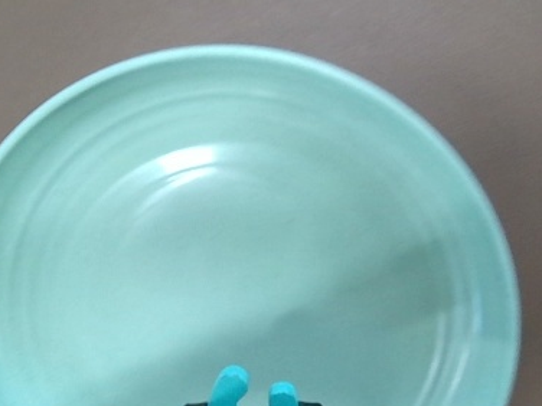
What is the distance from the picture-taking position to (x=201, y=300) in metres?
0.206

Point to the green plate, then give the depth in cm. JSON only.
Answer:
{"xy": [108, 233], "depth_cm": 20.4}

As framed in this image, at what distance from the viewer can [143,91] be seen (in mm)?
185

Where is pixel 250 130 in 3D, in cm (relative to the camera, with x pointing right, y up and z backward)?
(-0.7, 2.5, -19.5)

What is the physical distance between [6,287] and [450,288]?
0.159m

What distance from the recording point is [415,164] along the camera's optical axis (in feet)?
0.601

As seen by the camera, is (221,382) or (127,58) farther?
(127,58)

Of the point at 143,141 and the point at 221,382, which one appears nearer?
the point at 221,382

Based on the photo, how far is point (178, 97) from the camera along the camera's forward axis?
189 mm

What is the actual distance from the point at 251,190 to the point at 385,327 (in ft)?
0.230

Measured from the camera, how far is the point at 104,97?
0.605ft

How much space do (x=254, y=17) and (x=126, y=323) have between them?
0.120m

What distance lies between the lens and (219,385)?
0.152 metres

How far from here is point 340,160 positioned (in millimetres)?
194

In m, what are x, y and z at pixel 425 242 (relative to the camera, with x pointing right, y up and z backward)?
(0.054, -0.014, -0.194)

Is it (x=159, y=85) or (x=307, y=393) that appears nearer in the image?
(x=159, y=85)

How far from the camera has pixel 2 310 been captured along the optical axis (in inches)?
7.96

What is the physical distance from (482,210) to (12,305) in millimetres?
168
